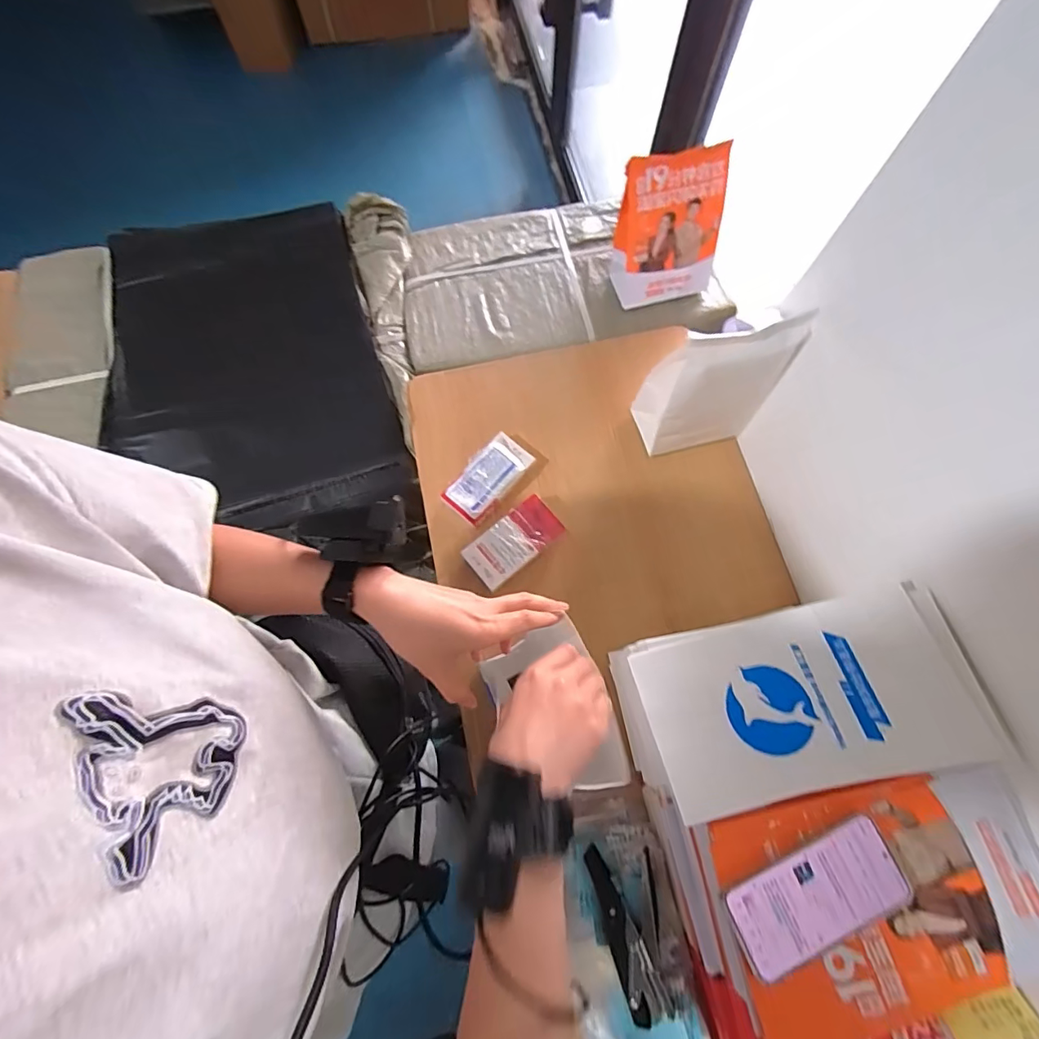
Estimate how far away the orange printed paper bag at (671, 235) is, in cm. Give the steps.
Edge pixels: (729, 141), (624, 309)
Actual size across the line of sight ~ 31.6 cm
Size in the image = sqrt((729 - 624)**2 + (309 - 141)**2) = 198 px
Focal length ~ 490 px
Distance = focal length * actual size / size in the image = 490 * 31.6 / 198 = 78.2 cm
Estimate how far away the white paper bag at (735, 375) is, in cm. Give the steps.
Edge pixels: (647, 453), (815, 311)
Actual size across the line of sight ~ 30.7 cm
Size in the image = sqrt((815 - 647)**2 + (453 - 311)**2) = 220 px
Distance = focal length * actual size / size in the image = 490 * 30.7 / 220 = 68.4 cm
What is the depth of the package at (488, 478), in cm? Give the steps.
Edge pixels: (519, 443), (457, 514)
Actual size across the line of sight ~ 14.4 cm
Size in the image = sqrt((519 - 457)**2 + (514 - 443)**2) = 94 px
Distance = focal length * actual size / size in the image = 490 * 14.4 / 94 = 75.1 cm
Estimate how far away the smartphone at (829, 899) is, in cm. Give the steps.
Edge pixels: (739, 942), (891, 853)
Actual size across the line of sight ~ 14.8 cm
Size in the image = sqrt((891 - 739)**2 + (942 - 853)**2) = 176 px
Distance = focal length * actual size / size in the image = 490 * 14.8 / 176 = 41.2 cm
